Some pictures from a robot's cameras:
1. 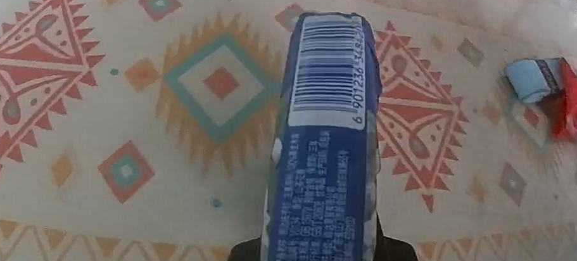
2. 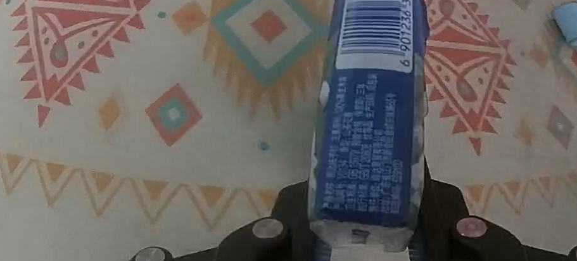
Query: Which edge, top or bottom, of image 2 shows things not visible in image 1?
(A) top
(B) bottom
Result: B
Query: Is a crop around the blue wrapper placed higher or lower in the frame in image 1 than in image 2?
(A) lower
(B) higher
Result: A
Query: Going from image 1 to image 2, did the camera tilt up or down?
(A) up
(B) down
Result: B
